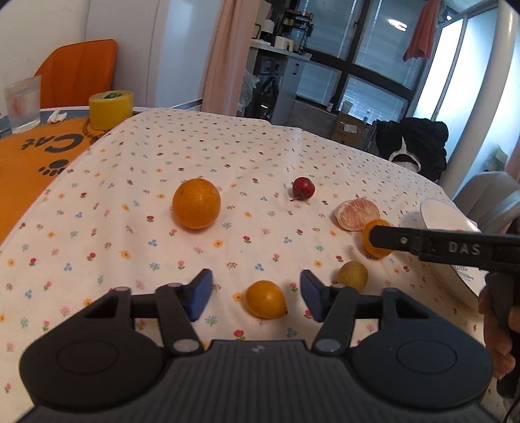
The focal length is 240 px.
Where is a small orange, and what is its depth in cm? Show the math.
Pixel: (264, 295)
Opposite edges: (245, 303), (284, 296)
Apparent size = √((284 - 245)² + (303 - 296)²) = 40 px
Actual size ≈ 2.5 cm
Depth = focal length × actual size / apparent size = 240 × 2.5 / 40 = 15.0 cm
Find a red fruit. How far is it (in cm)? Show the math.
Pixel: (304, 188)
Opposite edges: (292, 189), (315, 189)
Apparent size = 315 - 292 = 23 px
Actual size ≈ 2.5 cm
Depth = focal length × actual size / apparent size = 240 × 2.5 / 23 = 26.1 cm
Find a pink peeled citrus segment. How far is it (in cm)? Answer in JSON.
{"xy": [353, 213], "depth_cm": 24.8}
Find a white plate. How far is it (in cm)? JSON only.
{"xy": [454, 278], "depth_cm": 18.0}
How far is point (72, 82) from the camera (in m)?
0.63
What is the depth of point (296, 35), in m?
2.09
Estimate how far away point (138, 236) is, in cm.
17.4
